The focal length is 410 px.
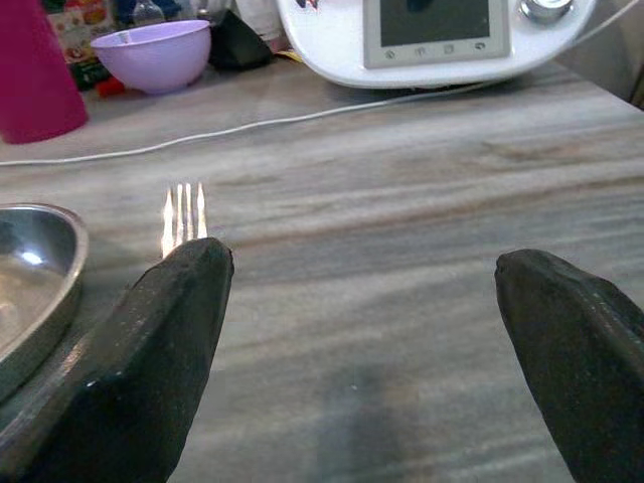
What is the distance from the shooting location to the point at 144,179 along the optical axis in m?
0.299

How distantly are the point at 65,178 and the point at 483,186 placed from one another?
1.009ft

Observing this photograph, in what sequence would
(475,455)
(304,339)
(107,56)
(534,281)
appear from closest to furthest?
(534,281), (475,455), (304,339), (107,56)

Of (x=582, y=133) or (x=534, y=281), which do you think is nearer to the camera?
(x=534, y=281)

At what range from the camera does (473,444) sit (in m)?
0.120

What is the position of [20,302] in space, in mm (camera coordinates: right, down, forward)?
(-140, 31, 189)

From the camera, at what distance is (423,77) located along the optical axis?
33.9 centimetres

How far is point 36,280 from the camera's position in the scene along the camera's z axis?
196mm

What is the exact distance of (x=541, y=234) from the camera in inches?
7.56

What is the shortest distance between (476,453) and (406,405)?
0.024 m

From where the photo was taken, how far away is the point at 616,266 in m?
0.170

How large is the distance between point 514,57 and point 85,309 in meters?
0.350

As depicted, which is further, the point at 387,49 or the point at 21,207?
the point at 387,49

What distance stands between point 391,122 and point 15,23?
0.326 meters

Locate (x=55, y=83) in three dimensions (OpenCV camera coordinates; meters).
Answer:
(-0.250, -0.145, 0.381)

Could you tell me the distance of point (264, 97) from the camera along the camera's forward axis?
0.422 meters

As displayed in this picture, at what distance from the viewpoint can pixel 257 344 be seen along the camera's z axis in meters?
0.160

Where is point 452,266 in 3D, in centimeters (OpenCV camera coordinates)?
(5.9, 1.3, 18.2)

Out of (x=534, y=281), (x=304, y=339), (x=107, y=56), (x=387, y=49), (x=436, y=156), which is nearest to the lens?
(x=534, y=281)

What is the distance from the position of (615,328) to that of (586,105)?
30.7 centimetres

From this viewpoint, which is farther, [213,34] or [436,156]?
[213,34]

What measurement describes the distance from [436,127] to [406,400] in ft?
0.750

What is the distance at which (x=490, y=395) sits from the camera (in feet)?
0.428
